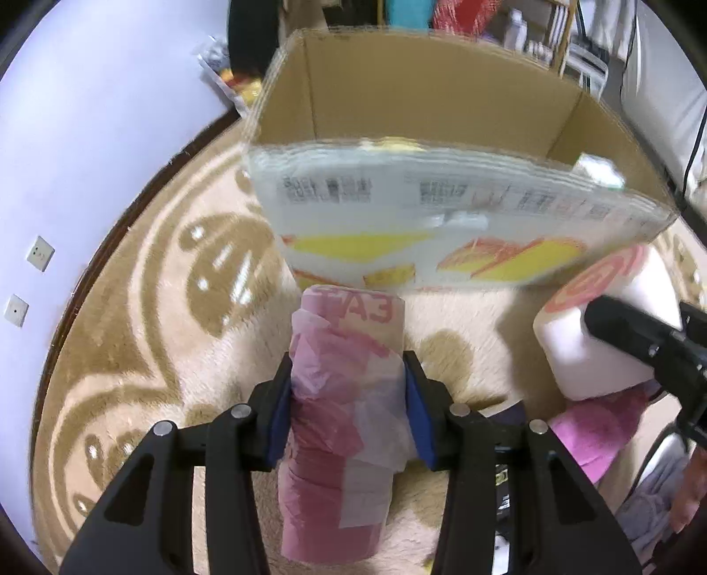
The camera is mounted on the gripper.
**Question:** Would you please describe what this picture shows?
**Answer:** A black gripper holds a pink and white plastic-wrapped bundle in front of an open box on a patterned rug, with another gripper holding a pale package at the right.

**Question:** distance the cardboard box seen at x=442, y=234 and the pink plastic-wrapped roll seen at x=348, y=424
(in centimeters) Round it.
**Answer:** 8cm

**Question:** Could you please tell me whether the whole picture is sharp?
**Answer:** No, parts of it are blurry.

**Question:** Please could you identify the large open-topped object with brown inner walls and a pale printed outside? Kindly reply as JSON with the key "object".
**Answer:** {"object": "cardboard box"}

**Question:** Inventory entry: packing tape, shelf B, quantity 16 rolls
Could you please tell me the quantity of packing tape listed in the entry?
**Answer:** 16 rolls

